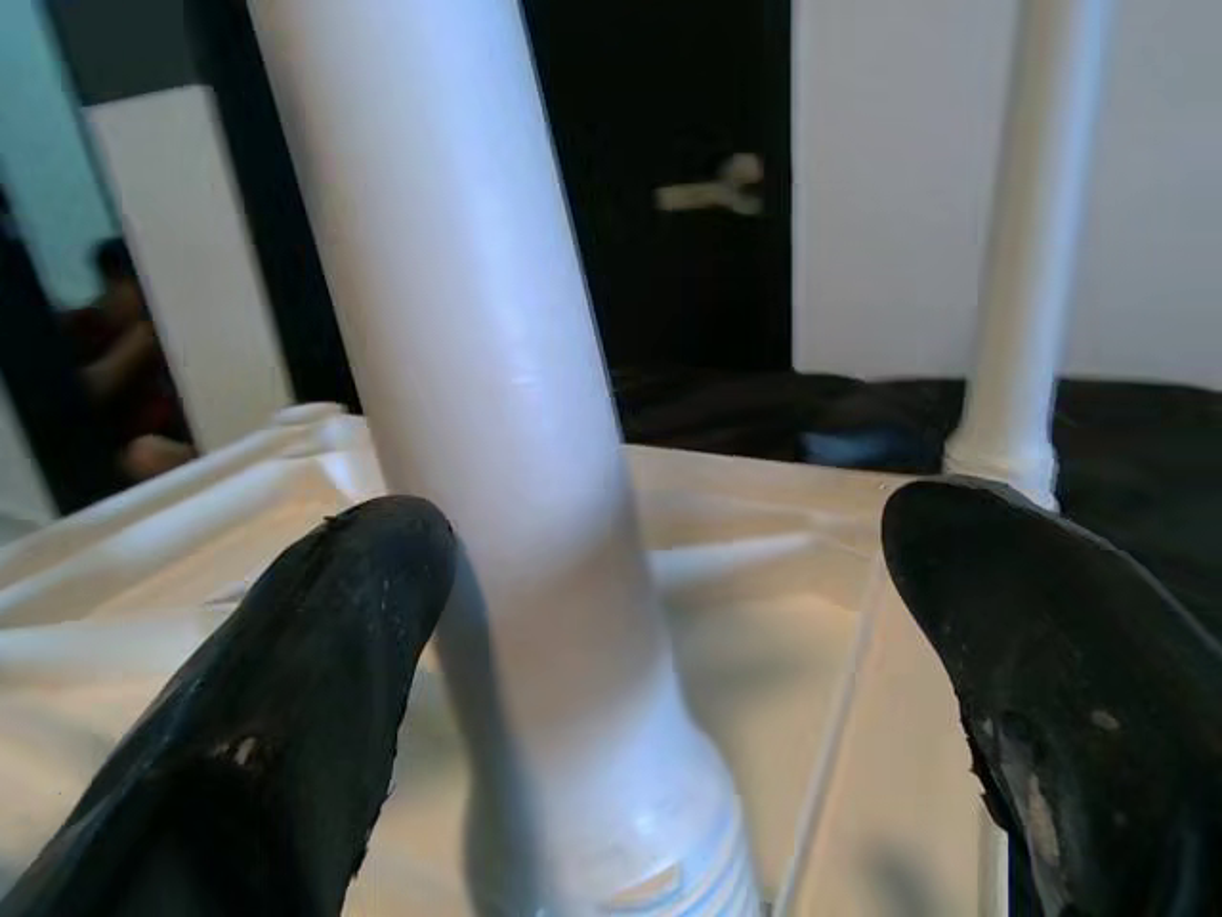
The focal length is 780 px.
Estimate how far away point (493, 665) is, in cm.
10.1
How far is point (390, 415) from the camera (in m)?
0.102
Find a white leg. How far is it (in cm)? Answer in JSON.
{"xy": [604, 807], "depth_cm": 10.5}
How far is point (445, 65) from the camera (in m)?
0.092
